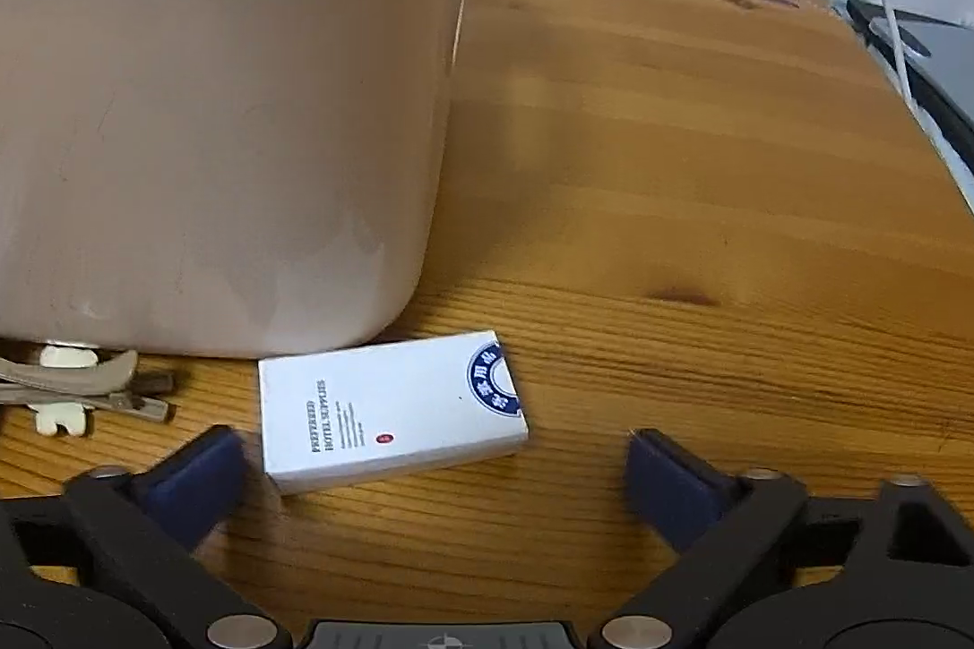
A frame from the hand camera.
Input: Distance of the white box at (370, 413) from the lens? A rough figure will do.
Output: 15 cm.
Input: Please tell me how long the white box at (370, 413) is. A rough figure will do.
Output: 6 cm.
